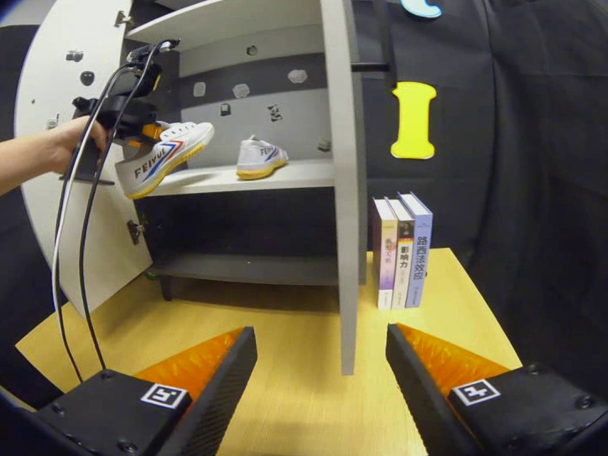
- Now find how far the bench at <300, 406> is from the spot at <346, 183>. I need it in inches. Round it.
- ~15 inches
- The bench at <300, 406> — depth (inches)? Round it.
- ~13 inches
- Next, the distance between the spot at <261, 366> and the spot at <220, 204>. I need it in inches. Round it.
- ~22 inches
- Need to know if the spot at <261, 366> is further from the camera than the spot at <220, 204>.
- no
